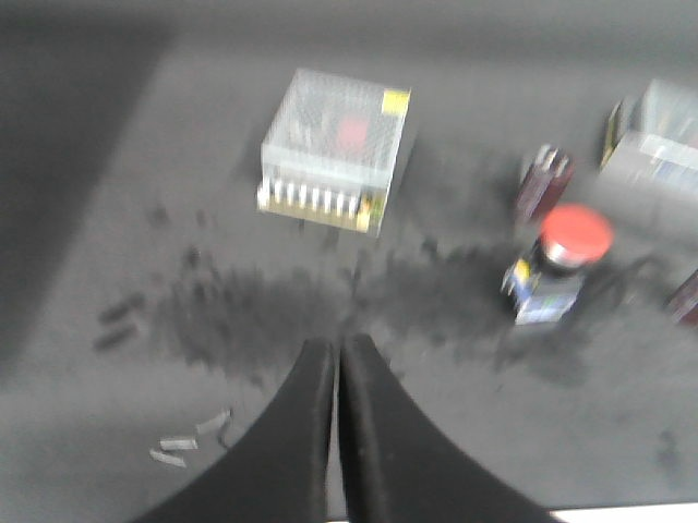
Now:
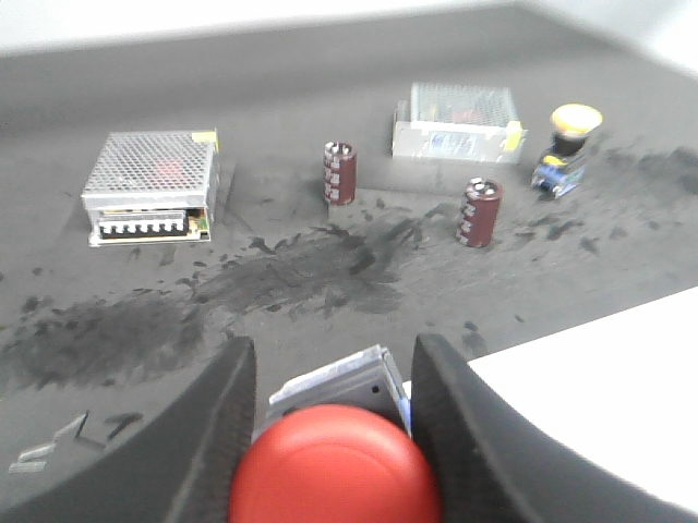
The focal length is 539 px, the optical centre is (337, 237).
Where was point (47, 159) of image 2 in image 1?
[222, 77]
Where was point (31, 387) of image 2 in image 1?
[180, 360]
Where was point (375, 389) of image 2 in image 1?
moved
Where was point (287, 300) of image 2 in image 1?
[454, 332]
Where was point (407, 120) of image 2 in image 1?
[634, 129]
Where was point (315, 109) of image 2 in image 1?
[516, 78]
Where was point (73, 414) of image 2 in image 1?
[217, 409]
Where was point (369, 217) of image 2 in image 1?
hidden
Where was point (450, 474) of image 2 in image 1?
on the gripper
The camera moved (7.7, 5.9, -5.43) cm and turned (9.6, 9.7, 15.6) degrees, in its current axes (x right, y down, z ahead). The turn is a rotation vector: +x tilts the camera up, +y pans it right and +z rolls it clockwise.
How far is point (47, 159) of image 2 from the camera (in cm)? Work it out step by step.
In image 1: (222, 77)
Lens distortion: small
Without the rotation = (222, 77) rotated by (-9.6, -9.7, -15.6) degrees = (100, 214)
Parallax in y = 214 − 159 = 55 px
Pixels from centre = 214 − 237 = -23 px
Depth = (focal length × move down − pixels from centre × move ahead) / parallax = (539 × 5.9 − (-23) × (-5.43)) / 55 = (3180.1 − 124.89) / 55 = 3055.21 / 55 = 55.5 cm
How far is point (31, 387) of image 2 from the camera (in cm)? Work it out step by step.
In image 1: (180, 360)
Lens distortion: small
Without the rotation = (180, 360) rotated by (-9.6, -9.7, -15.6) degrees = (120, 527)
Parallax in y = 527 − 387 = 140 px
Pixels from centre = 527 − 237 = 290 px
Depth = (focal length × move down − pixels from centre × move ahead) / parallax = (539 × 5.9 − 290 × (-5.43)) / 140 = (3180.1 − (-1574.7)) / 140 = 4754.8 / 140 = 34.0 cm
